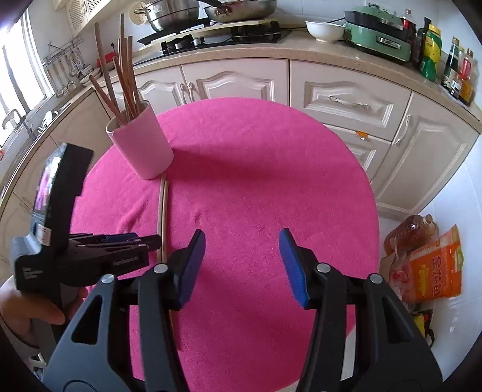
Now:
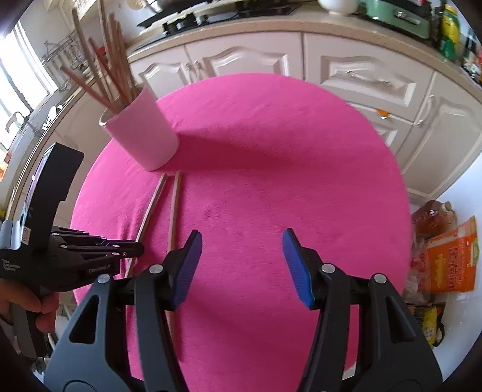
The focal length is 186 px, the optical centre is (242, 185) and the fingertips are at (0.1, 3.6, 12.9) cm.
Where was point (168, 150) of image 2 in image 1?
[163, 161]
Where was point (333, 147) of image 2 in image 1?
[310, 164]
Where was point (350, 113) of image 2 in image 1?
[326, 134]
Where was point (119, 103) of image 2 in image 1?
[124, 115]
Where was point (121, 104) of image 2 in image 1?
[126, 116]
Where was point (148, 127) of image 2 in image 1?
[149, 139]
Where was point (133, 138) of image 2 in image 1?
[135, 147]
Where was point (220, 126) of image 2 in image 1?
[211, 144]
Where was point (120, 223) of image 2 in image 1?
[117, 224]
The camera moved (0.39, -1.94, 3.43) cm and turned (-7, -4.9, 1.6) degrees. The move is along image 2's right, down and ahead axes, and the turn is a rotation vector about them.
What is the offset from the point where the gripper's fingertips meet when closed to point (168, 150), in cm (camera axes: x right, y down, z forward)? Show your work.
Same point in image 1: (163, 161)
Lens distortion: small
Corrected for the turn = (163, 161) rotated by (7, 4.9, -1.6) degrees = (179, 141)
Parallax in x = 179 - 168 = 11 px
Pixels from centre = 179 - 242 = -63 px
Depth = (focal length * move right - pixels from centre * move ahead) / parallax = (186 * 0.39 - (-63) * 3.43) / 11 = (72.54 - (-216.09)) / 11 = 288.63 / 11 = 26.2 cm
Right of the camera ≈ -11.2 cm
Down from the camera ≈ -5.4 cm
Offset = (right, down, depth) - fingertips = (-11.2, -5.4, 26.2) - (0.1, 3.6, 12.9) = (-11.3, -9.0, 13.3) cm
Would closing now pinch that exact spot? no
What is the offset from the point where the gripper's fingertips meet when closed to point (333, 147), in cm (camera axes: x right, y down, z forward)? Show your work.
Same point in image 1: (310, 164)
Lens distortion: too large to triangulate
Depth ≈ 21.1 cm
Right of the camera ≈ 11.5 cm
Down from the camera ≈ -4.8 cm
Offset = (right, down, depth) - fingertips = (11.5, -4.8, 21.1) - (0.1, 3.6, 12.9) = (11.4, -8.4, 8.2) cm
Would closing now pinch that exact spot? no
